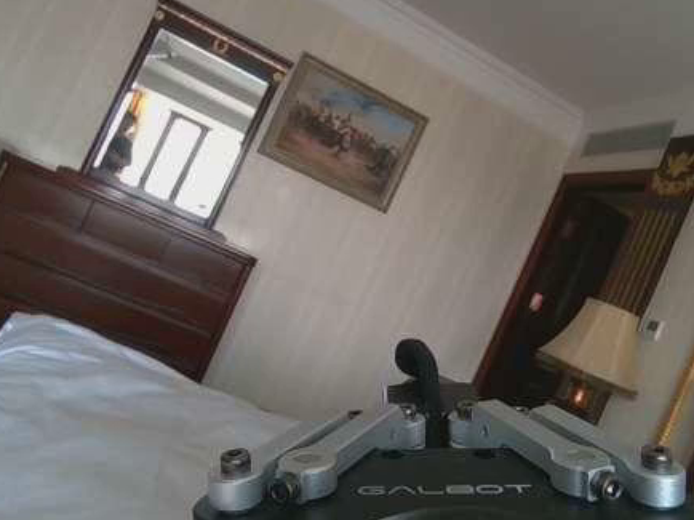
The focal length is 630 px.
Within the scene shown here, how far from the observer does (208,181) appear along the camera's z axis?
335.7cm

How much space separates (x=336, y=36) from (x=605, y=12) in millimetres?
1438

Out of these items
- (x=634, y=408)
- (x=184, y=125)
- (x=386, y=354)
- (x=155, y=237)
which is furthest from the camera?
(x=386, y=354)

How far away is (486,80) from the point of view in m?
3.703

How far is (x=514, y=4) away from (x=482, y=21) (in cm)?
34.2

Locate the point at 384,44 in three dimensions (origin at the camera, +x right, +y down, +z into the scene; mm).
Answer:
(217, -1220, 3539)

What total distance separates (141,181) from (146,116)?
0.332 metres

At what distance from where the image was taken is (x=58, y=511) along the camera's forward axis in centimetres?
77.5

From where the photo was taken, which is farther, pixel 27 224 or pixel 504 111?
pixel 504 111

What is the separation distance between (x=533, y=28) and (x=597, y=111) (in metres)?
0.919

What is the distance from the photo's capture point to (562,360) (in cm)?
250.2

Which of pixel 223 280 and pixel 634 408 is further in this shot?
pixel 223 280

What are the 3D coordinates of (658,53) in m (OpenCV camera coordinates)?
(1.447, -0.960, 2.813)

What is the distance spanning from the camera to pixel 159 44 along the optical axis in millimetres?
3230

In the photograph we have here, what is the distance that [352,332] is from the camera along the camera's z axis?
3659mm

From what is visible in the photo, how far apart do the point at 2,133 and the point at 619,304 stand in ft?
10.057

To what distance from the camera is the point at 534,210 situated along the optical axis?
12.662 feet

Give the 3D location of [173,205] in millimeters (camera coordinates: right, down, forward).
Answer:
(-887, -282, 3324)

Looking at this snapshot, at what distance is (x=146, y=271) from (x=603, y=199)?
2530mm

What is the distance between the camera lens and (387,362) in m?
3.719

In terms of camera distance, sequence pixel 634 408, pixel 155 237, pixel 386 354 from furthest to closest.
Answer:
pixel 386 354 > pixel 155 237 > pixel 634 408

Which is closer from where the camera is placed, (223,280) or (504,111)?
(223,280)

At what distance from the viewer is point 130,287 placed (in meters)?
2.902
